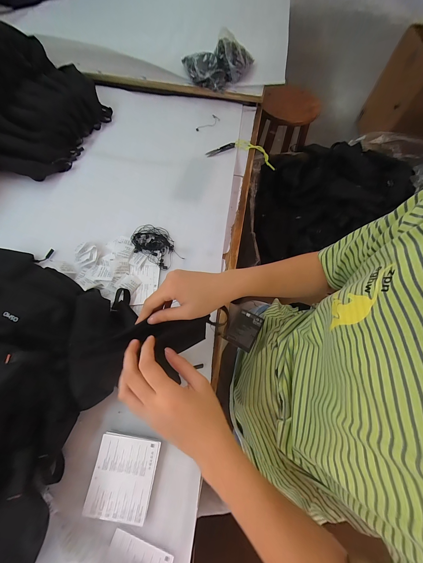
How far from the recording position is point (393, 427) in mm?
181

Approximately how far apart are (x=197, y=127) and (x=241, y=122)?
0.521 feet

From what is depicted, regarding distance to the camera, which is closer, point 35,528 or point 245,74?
point 35,528

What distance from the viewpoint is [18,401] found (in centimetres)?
29.9

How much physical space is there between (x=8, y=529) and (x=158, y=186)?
63.1 centimetres

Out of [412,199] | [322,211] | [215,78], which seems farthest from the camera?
[322,211]

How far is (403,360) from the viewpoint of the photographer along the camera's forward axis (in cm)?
19.4

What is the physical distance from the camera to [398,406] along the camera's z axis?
18.5 centimetres

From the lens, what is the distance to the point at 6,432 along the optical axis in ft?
0.92

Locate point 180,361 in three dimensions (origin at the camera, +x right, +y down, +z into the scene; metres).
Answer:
(-0.038, 0.097, 0.264)

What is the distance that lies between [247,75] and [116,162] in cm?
53.1

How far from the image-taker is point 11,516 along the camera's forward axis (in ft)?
0.84

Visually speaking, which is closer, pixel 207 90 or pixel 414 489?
pixel 414 489

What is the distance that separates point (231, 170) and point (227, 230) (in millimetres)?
203

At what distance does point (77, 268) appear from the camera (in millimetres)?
489

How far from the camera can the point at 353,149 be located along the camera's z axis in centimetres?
89.4

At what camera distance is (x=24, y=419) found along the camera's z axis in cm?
29.7

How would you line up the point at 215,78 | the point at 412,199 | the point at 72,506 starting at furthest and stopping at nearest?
1. the point at 215,78
2. the point at 72,506
3. the point at 412,199

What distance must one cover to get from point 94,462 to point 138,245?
40.2cm

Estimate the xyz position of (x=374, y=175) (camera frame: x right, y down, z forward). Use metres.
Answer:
(0.616, -0.400, 0.833)

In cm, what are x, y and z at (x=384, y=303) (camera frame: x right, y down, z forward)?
(16.6, 2.1, 21.2)

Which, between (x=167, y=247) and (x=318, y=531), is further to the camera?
(x=167, y=247)

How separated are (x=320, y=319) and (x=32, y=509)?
1.427ft
